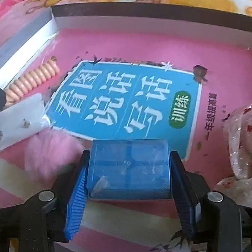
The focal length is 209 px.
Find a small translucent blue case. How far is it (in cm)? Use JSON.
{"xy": [129, 169], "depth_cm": 10.1}
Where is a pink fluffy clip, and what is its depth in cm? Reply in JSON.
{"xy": [50, 150], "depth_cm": 10.9}
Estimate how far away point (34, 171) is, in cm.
10.7
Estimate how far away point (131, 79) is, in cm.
17.9
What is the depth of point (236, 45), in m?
0.197
